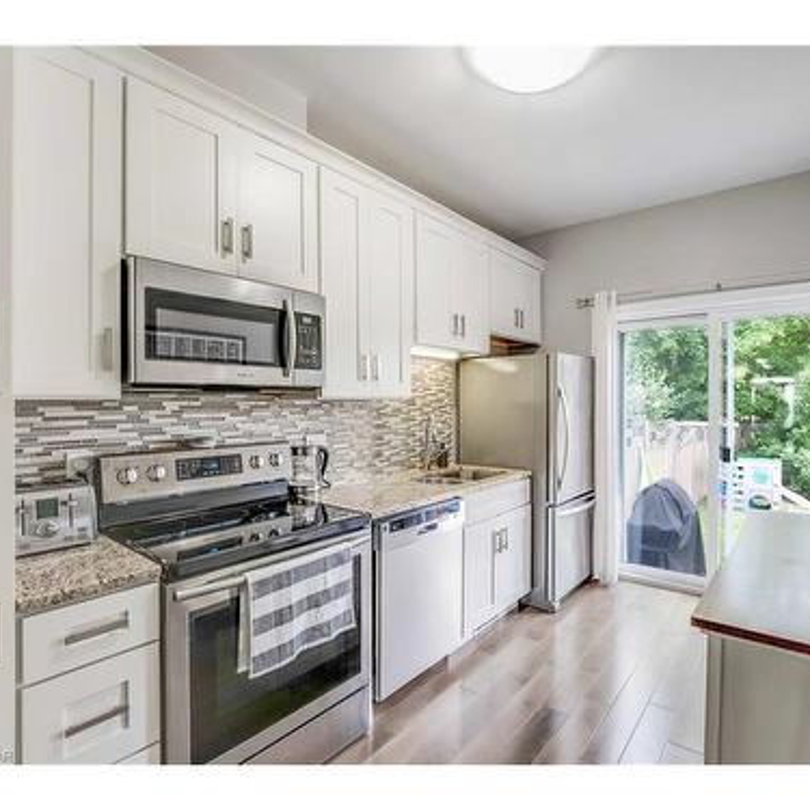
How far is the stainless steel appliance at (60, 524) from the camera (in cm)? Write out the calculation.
Endpoints: (15, 519), (97, 519)
Physical size ≈ 24.9 cm
Apparent size = 97 - 15 = 82 px
Focal length ≈ 480 px
Distance = focal length × physical size / apparent size = 480 × 24.9 / 82 = 145.8 cm
